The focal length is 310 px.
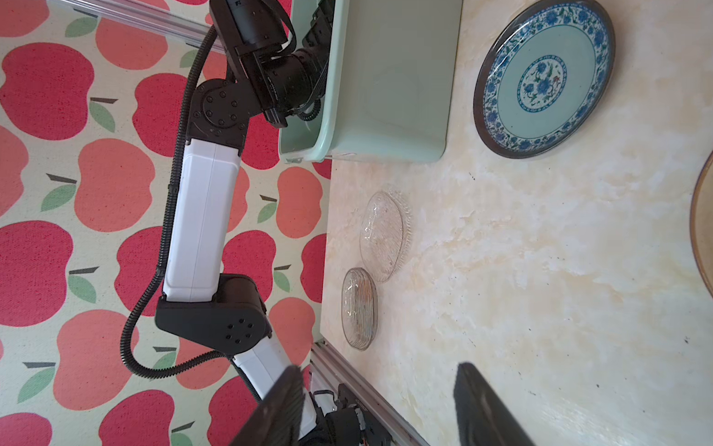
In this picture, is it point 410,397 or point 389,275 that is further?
point 389,275

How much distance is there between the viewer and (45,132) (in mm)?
651

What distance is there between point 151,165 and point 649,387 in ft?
2.898

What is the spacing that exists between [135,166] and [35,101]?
0.631 feet

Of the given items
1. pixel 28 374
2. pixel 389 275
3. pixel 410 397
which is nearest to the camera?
pixel 410 397

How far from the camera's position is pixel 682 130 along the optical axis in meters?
0.205

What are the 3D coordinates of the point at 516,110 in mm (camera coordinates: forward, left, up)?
(326, -180, 119)

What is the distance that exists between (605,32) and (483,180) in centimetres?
17.4

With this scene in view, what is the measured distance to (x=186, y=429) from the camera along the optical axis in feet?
2.532

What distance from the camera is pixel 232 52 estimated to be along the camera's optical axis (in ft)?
1.094

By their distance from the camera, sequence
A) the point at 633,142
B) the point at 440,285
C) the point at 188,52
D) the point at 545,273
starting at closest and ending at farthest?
the point at 633,142, the point at 545,273, the point at 440,285, the point at 188,52

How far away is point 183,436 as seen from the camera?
0.768m

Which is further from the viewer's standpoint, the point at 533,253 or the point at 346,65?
the point at 346,65

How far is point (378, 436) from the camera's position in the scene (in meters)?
0.542

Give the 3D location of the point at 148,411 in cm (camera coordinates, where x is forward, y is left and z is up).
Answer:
(73.9, 45.4, -38.7)

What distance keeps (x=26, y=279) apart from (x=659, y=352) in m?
0.955

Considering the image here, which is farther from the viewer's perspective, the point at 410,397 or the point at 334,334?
the point at 334,334

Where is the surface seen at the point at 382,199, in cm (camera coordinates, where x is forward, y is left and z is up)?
(57.6, -5.2, 4.2)

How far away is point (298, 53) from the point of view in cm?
37.2

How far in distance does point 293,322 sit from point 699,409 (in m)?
0.804

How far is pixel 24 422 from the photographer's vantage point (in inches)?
25.76

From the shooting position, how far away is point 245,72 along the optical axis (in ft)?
1.101

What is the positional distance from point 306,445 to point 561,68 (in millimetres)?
591
